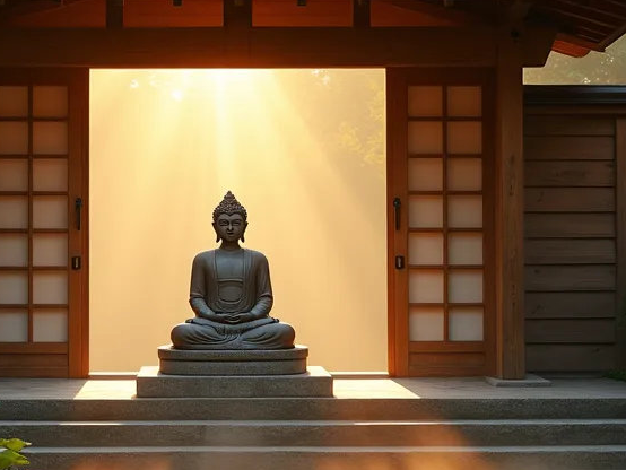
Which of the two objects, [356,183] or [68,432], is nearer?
[68,432]

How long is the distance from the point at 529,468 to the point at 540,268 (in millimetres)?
3025

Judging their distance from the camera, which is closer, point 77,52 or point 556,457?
point 556,457

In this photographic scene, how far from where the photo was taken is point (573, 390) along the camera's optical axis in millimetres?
9313

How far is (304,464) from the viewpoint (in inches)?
310

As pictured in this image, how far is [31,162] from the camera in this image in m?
10.4

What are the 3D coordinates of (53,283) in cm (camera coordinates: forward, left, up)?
(1030, 225, -41)

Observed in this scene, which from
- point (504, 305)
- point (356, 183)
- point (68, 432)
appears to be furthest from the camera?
point (356, 183)

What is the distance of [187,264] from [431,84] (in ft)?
73.2

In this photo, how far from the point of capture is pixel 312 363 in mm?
24552

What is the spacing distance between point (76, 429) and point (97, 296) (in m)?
24.8

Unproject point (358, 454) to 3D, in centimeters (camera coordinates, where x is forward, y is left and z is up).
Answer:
(789, -30, -144)

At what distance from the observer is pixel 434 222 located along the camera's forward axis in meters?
10.7

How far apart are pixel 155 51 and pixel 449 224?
2.99 meters

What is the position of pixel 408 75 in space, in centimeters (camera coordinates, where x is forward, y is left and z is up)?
(1074, -83, 140)

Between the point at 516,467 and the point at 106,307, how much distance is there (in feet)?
80.8

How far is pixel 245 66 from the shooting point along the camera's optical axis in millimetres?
9988

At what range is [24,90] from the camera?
34.1 ft

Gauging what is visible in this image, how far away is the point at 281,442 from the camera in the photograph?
8.12m

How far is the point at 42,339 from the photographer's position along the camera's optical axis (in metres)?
10.2

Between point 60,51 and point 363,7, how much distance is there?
8.61 feet

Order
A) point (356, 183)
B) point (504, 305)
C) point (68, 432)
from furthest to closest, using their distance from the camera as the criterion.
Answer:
point (356, 183) > point (504, 305) > point (68, 432)

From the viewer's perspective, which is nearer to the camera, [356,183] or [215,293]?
[215,293]
